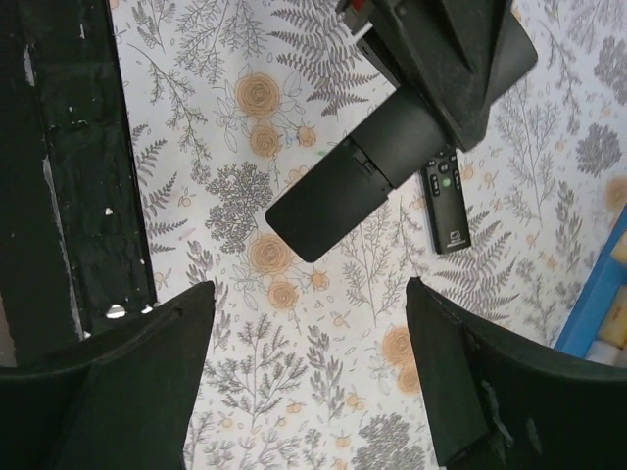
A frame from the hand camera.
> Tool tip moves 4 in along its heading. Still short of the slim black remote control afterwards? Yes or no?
yes
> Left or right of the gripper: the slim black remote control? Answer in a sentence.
To reach the slim black remote control, the hand has to go right.
